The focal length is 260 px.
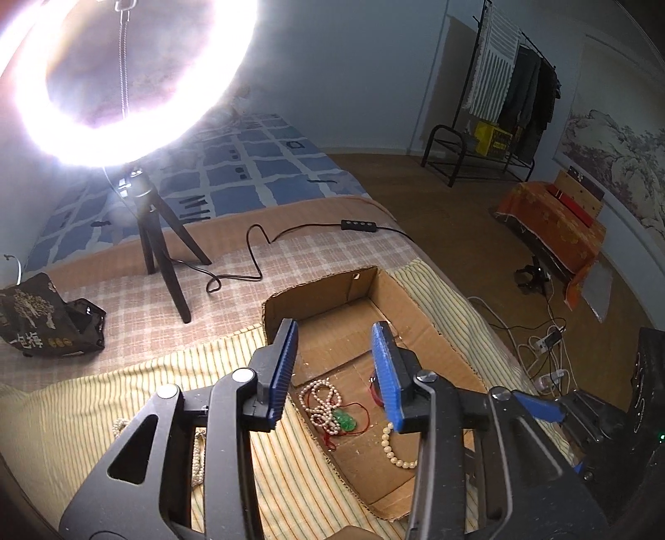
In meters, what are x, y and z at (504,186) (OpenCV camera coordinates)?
(1.633, -0.720, 1.967)

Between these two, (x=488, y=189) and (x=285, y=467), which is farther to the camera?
(x=488, y=189)

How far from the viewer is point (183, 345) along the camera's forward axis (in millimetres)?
274

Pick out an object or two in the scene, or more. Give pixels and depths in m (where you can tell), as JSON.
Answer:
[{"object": "open cardboard box", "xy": [410, 320], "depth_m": 0.304}, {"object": "tripod", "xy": [162, 257], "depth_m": 0.266}, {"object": "cream bead bracelet", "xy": [393, 447]}, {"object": "black bag", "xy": [46, 320]}, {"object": "pearl necklace", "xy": [322, 401]}]

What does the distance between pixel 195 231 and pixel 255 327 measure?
240 millimetres

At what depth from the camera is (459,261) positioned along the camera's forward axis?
1033mm

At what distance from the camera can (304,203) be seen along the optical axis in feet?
1.78

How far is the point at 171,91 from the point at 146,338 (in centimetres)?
29.8

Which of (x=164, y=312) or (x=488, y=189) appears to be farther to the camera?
(x=488, y=189)

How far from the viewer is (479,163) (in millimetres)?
2118

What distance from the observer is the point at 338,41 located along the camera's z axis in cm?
113.2

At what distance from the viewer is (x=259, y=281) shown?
14.59 inches

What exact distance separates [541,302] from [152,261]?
1.40m

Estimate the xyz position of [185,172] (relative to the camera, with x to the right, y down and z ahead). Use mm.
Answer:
(-435, -263, 633)

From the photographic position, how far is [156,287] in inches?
12.87

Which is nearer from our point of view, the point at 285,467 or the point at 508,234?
the point at 285,467

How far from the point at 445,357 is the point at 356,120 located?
5.703ft

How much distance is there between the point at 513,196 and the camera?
1.24 metres
